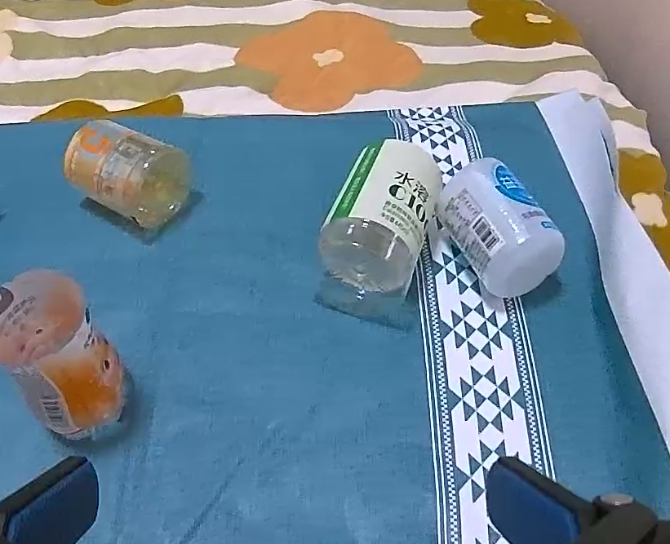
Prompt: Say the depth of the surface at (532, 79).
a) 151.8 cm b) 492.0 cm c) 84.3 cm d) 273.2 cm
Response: c

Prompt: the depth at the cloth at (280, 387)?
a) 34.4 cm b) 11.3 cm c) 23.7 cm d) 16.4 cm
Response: a

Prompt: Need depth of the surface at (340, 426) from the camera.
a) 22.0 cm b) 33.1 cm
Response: b

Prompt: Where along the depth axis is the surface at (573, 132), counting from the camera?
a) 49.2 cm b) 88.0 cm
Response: a

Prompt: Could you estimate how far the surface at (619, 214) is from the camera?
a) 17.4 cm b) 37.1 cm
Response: b

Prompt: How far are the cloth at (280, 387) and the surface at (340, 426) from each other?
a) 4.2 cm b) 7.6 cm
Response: a

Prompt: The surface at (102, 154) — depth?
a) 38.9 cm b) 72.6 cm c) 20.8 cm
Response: a

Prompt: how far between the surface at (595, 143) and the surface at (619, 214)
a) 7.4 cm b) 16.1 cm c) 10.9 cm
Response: c

